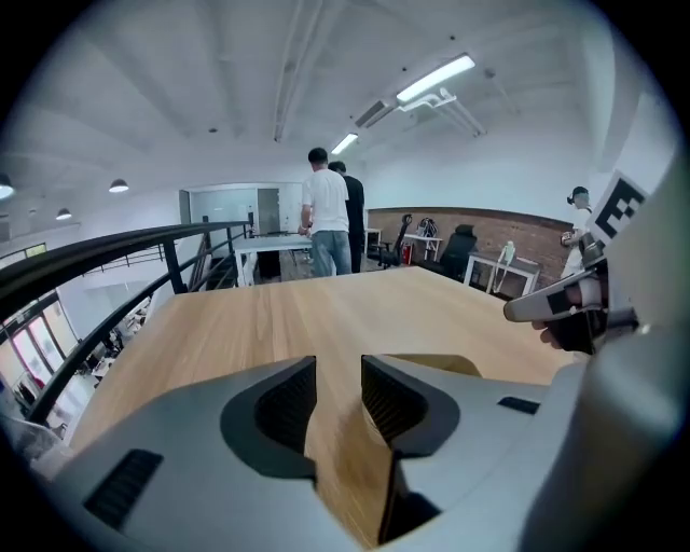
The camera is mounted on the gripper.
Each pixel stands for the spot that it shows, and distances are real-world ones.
### How long would a straight line from the spot at pixel 397,248 to the spot at pixel 429,300 be?
6.7 feet

### How long would a straight line from the spot at pixel 246,197 to the spot at pixel 246,306 be?
18.7 feet

### How long would a straight line from the spot at pixel 378,206 to the spot at pixel 236,361 be?
16.4 feet

### The spot at pixel 429,300 vs the spot at pixel 246,306: how much deeper into the scene is the first?
0.2 feet

### Need to know if the spot at pixel 245,177 is further from the camera than the spot at pixel 246,197.
No

